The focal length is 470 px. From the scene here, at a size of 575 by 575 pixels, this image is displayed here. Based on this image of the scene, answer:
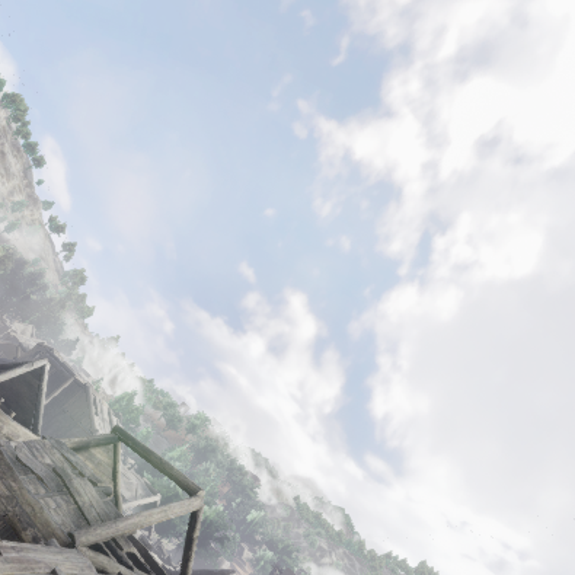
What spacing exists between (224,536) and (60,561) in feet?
135

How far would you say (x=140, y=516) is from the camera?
43.4 feet

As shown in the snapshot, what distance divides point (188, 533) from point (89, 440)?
5015 millimetres

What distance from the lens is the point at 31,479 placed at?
42.5 feet

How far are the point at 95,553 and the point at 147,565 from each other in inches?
240

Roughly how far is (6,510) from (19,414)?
1523cm

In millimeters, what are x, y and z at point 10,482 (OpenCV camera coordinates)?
(-7854, 5558, 12542)

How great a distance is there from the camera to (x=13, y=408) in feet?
83.7

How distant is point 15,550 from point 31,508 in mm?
3057

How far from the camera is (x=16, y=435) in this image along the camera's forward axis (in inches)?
897

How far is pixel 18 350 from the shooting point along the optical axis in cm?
5267

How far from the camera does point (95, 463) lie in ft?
57.8

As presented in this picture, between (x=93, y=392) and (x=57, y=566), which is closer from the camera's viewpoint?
(x=57, y=566)

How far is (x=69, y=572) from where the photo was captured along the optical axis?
979 cm

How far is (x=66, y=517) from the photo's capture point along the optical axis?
12.1 metres

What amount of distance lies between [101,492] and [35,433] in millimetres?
12333

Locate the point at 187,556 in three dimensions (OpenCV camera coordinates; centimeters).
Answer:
(-375, 998, 1644)

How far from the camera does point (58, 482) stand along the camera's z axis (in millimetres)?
13360

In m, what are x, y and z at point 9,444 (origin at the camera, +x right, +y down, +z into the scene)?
(-8.79, 5.00, 14.03)
